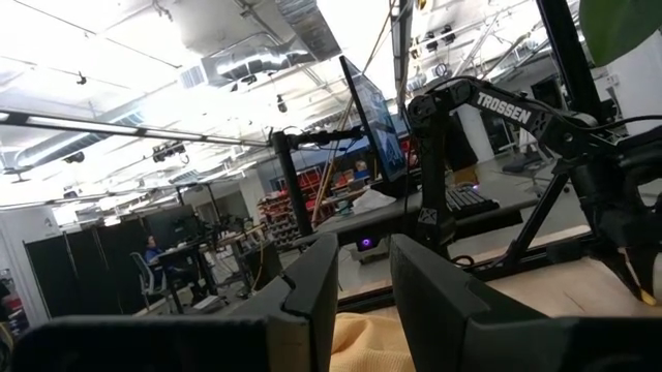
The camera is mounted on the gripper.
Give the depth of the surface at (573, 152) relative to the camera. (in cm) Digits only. 48.7
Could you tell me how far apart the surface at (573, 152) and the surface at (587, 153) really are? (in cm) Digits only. 1.6
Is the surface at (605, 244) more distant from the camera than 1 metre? nope
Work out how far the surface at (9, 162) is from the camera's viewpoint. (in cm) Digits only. 425.4
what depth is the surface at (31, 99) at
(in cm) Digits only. 348.5
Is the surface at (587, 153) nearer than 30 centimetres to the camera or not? nope
